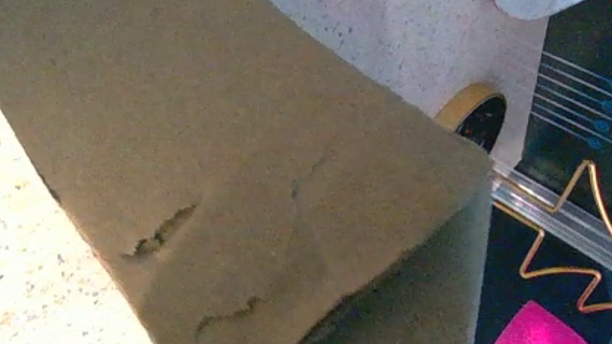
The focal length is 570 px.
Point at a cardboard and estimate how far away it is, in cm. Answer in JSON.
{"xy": [284, 221], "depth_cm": 8.5}
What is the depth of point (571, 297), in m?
0.789
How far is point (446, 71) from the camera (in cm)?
45.3
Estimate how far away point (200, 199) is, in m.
0.090
